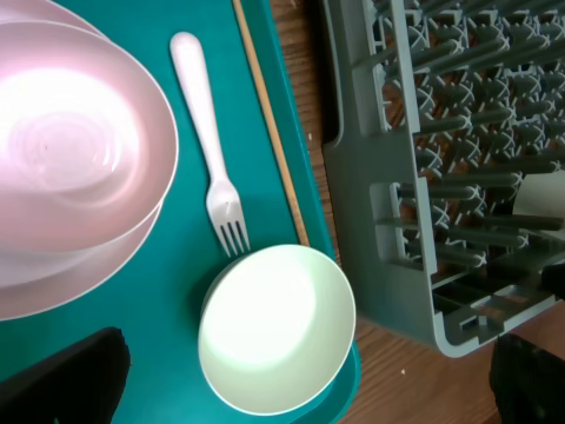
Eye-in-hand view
Which has the larger distance to the camera, pixel column 412, row 349 or pixel column 30, row 128?
pixel column 412, row 349
Can you tell how far pixel column 345, row 151 is from the camera?
302 mm
Let me check the distance from pixel column 504, row 20 to pixel column 394, row 212.
272 mm
What depth would a depth sensor at the camera report for pixel column 104, row 238?
231 mm
depth check: pixel column 381, row 153 vs pixel column 504, row 20, which is farther
pixel column 504, row 20
